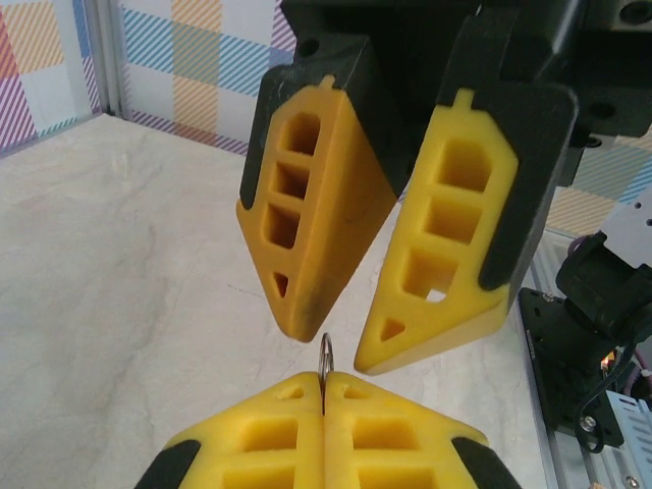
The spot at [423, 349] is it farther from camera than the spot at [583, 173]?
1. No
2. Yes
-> 1
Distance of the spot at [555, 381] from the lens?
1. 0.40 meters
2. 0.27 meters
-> 1
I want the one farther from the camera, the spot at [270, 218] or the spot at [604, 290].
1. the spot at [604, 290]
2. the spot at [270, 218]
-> 1
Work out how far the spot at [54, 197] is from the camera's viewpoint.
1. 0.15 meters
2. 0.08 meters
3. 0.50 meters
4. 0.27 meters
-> 3
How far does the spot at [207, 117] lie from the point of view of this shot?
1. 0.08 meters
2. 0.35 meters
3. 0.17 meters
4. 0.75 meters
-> 4
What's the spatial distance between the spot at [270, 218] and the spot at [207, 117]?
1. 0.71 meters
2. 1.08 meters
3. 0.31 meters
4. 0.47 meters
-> 1
